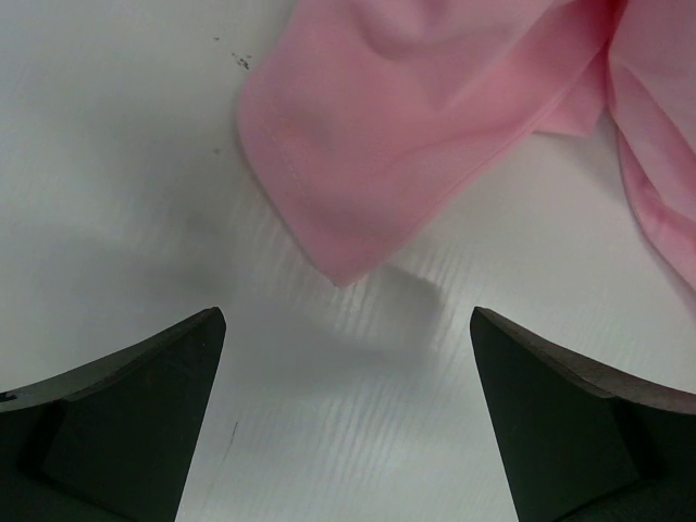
the pink cloth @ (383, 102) forward distance from tips along the gripper's pointing direction: 7 cm
